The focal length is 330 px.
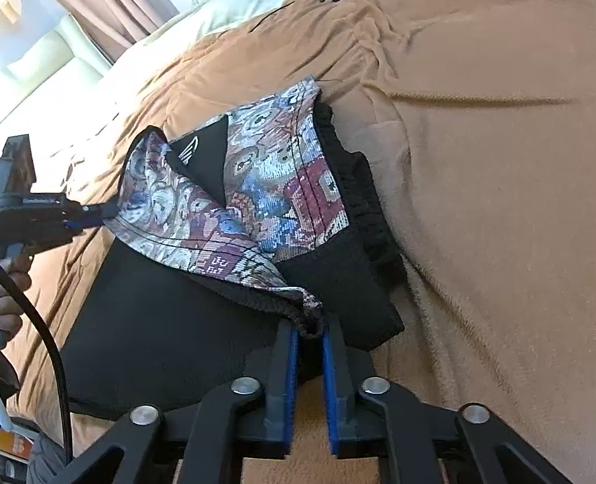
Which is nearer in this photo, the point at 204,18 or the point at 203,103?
the point at 203,103

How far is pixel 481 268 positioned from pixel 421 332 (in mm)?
44

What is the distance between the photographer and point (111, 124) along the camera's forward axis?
808 millimetres

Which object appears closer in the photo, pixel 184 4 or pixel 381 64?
pixel 381 64

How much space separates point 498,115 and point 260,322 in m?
0.21

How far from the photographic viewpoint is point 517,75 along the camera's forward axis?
213 mm

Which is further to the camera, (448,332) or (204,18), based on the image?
(204,18)

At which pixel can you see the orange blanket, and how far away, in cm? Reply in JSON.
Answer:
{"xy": [527, 209], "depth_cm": 15.6}

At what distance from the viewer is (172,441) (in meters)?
0.07

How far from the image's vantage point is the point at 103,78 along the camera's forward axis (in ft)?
3.84

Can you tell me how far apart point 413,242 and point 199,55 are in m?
0.84

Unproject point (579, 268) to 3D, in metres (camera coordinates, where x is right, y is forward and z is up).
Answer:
(0.138, 0.125, -0.014)

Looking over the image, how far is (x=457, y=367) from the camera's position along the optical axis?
0.13m

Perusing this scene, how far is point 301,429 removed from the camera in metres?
0.15

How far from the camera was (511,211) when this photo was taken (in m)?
0.16

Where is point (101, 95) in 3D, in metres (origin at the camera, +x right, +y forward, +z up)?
(-0.780, 1.092, 0.576)

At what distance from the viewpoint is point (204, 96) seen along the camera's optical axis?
0.54 m

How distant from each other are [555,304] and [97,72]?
1793mm

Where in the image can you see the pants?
[185, 332]
